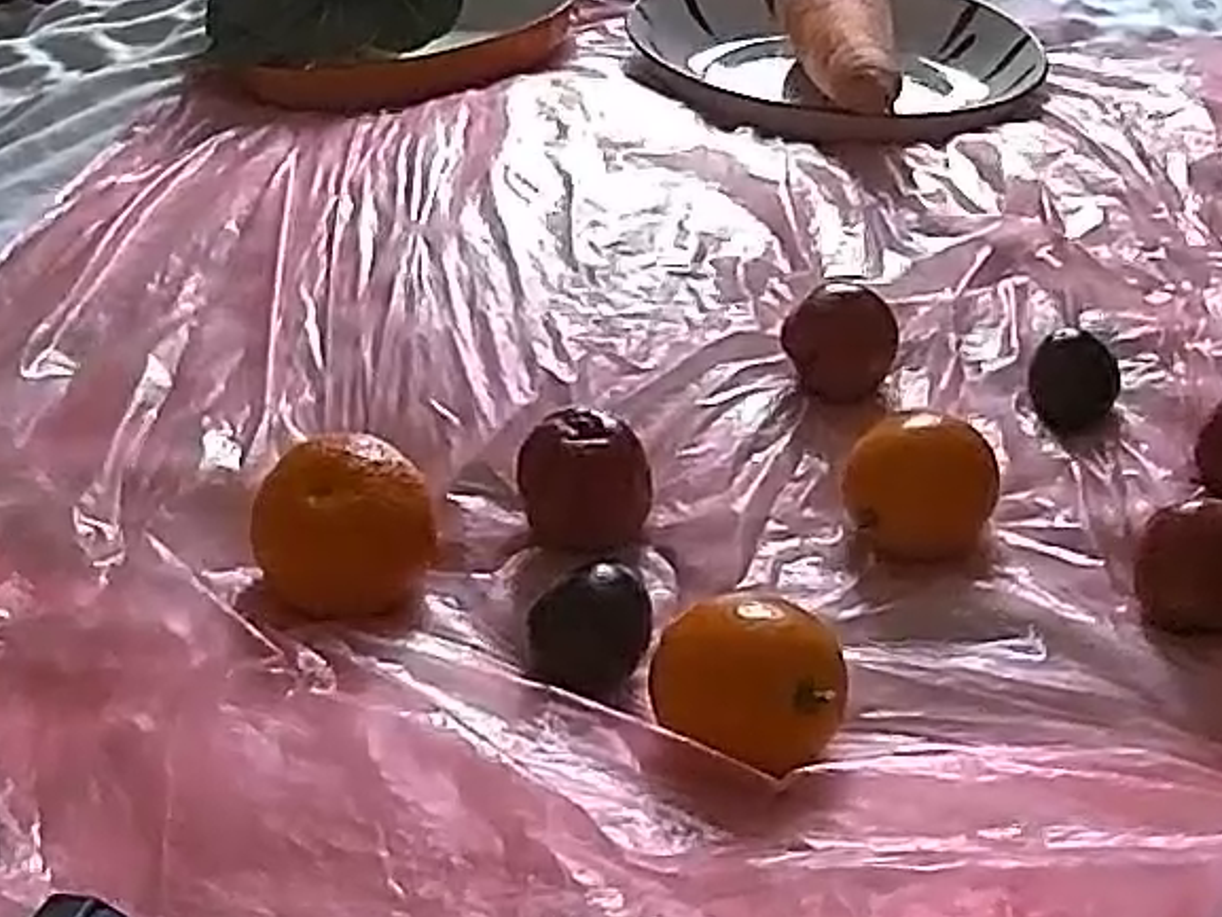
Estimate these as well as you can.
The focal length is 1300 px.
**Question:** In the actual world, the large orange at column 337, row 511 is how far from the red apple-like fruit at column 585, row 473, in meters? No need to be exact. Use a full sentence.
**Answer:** Measured point to point, the large orange at column 337, row 511 and the red apple-like fruit at column 585, row 473 are 0.06 m apart.

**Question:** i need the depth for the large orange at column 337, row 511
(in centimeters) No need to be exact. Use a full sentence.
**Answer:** Measured from the camera, the large orange at column 337, row 511 is 29 cm away.

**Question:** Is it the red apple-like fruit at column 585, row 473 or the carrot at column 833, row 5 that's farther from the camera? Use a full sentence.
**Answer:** Ranking the red apple-like fruit at column 585, row 473 and the carrot at column 833, row 5 by depth, the farther comes out as the carrot.

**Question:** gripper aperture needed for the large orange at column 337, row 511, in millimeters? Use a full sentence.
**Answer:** The real-world width of the large orange at column 337, row 511 is close to 45 mm.

